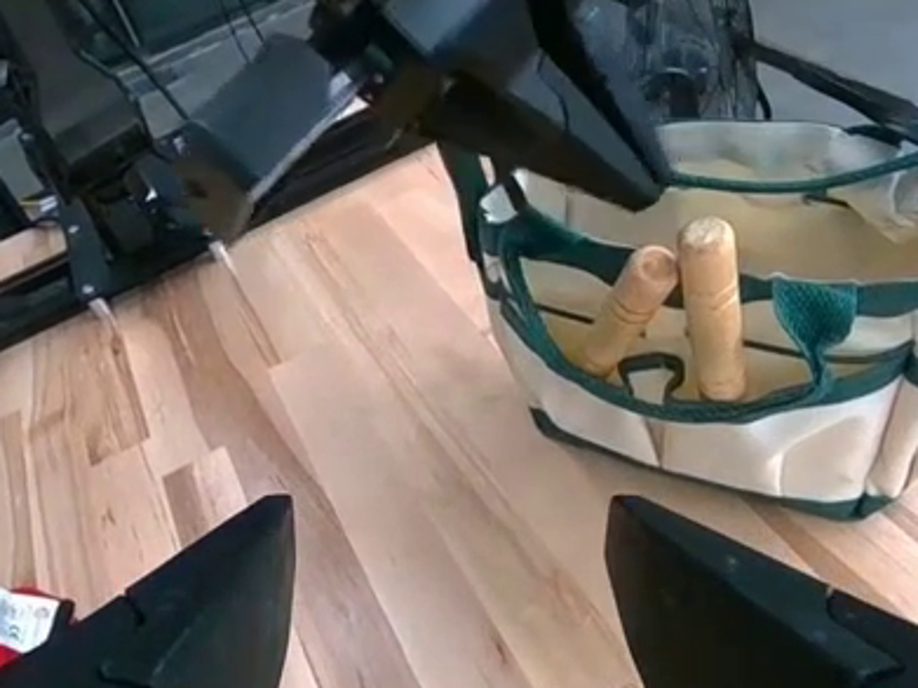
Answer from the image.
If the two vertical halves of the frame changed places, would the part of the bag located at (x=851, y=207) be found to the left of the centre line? yes
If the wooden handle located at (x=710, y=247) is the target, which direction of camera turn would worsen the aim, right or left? left
